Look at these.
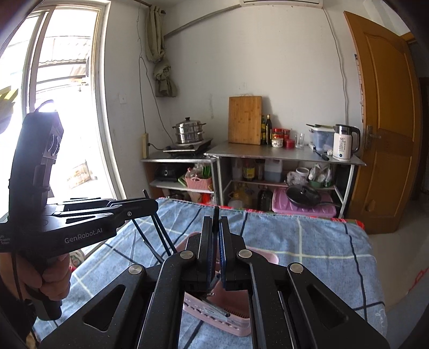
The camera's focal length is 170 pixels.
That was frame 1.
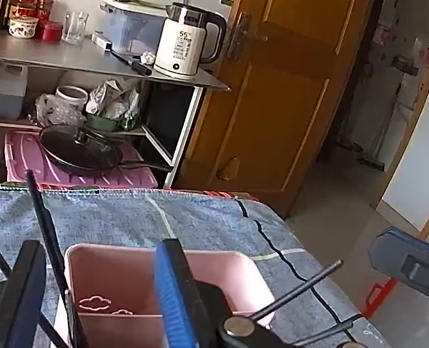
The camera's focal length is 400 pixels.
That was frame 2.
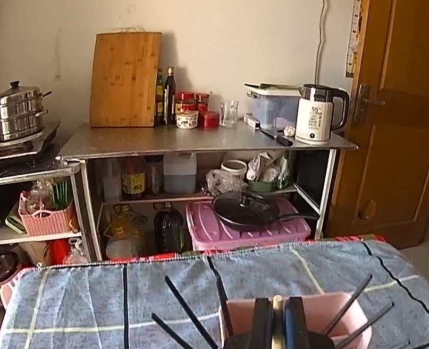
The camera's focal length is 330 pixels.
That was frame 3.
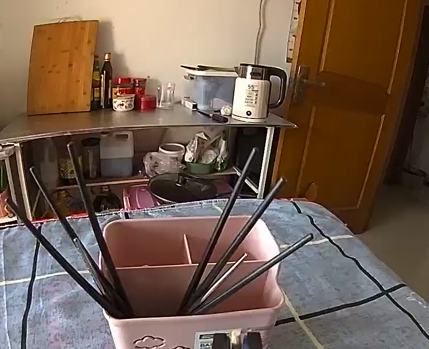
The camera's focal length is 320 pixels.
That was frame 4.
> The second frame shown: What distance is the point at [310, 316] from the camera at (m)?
Looks like 0.49 m.
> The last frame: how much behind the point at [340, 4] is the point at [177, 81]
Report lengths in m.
It's 0.27 m deeper.
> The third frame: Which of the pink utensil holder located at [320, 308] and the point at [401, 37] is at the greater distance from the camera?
My answer is the point at [401, 37].
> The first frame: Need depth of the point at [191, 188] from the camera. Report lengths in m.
Approximately 1.36 m.
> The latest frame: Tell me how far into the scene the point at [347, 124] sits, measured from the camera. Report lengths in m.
Depth: 1.60 m.
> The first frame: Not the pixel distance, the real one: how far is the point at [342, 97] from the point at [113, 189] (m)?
approx 2.21 m
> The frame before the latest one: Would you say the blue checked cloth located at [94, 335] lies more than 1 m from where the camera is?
No.
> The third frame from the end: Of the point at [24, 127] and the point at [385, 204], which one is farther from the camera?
That would be the point at [385, 204].
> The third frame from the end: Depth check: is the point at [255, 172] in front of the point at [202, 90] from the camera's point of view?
No.
